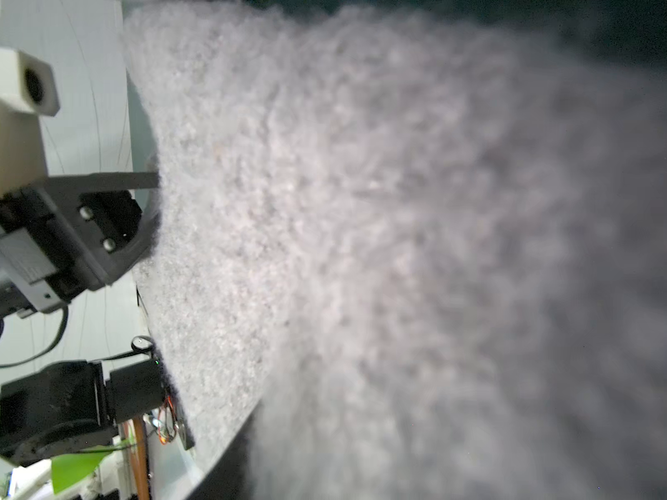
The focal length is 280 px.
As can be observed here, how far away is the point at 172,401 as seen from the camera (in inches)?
13.47

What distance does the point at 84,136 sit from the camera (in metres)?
0.477

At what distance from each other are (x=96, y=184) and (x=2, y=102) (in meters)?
0.059

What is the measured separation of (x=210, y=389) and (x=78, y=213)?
119mm

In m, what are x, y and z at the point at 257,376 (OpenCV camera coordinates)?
(-0.033, 0.051, 0.120)

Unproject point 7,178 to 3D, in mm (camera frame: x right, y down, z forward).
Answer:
(-177, -36, 149)

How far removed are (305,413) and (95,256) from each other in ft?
0.525

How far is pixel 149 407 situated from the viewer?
0.352 meters

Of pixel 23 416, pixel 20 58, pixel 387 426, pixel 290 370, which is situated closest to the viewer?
pixel 387 426

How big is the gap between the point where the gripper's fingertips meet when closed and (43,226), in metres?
0.186

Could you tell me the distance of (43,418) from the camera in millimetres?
281

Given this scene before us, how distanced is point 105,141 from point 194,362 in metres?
0.527

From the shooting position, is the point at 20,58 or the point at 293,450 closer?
the point at 293,450

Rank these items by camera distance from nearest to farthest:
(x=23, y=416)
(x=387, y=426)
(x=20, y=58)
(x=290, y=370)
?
(x=387, y=426), (x=290, y=370), (x=20, y=58), (x=23, y=416)

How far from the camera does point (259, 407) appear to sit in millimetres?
95

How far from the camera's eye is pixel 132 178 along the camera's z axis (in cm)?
17.0

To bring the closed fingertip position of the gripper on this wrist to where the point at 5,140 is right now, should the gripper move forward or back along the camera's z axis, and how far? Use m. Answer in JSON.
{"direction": "forward", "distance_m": 0.054}

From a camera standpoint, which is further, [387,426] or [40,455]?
[40,455]

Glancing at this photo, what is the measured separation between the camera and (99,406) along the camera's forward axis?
31.7 centimetres

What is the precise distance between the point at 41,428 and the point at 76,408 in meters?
0.028

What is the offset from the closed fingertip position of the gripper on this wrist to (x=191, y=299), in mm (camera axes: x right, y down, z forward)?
(-83, -24, 61)

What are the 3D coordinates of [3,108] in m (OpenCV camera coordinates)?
(-0.181, -0.072, 0.150)

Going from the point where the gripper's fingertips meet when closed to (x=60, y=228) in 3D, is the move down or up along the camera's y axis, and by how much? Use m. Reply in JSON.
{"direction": "up", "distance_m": 0.062}

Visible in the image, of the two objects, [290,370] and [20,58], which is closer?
[290,370]

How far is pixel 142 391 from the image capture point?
1.137 ft

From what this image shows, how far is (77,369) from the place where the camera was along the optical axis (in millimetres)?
324
